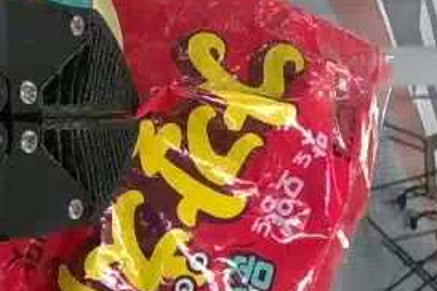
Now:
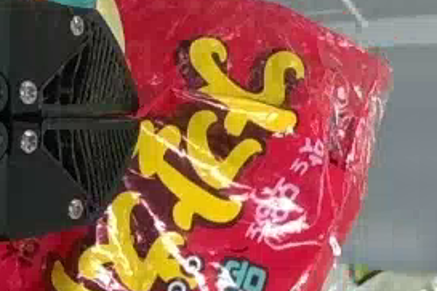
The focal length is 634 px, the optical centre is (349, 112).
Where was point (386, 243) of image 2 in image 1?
hidden
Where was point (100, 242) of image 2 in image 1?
moved
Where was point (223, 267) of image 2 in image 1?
moved
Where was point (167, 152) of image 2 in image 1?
moved
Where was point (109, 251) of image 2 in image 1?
moved
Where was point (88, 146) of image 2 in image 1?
on the gripper
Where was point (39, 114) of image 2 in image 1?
on the gripper
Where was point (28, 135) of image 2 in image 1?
on the gripper
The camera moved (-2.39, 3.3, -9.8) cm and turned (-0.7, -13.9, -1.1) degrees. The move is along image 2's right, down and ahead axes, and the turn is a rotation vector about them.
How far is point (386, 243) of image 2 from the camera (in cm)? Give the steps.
In image 1: hidden, so can't triangulate
Depth ≈ 279.5 cm
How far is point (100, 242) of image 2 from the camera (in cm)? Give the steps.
In image 1: it moved, so can't triangulate
Depth ≈ 14.8 cm
